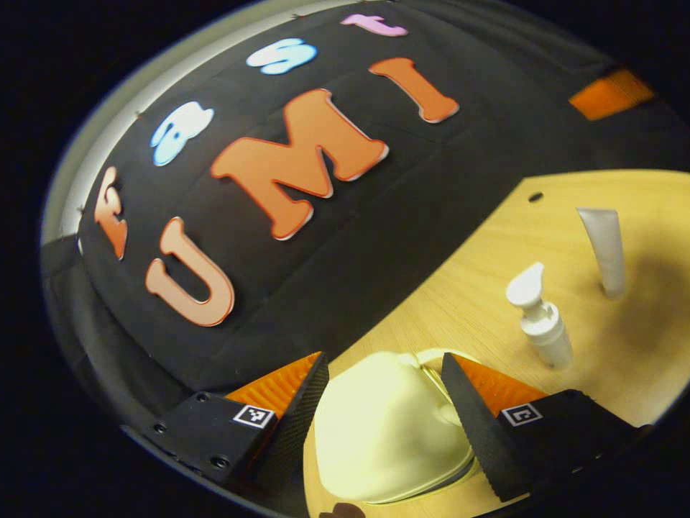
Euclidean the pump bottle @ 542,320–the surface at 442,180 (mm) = 497
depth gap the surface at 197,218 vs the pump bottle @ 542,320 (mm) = 368
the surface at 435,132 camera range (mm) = 500
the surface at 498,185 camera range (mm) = 542
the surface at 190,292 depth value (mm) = 592
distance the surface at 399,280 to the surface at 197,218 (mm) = 624
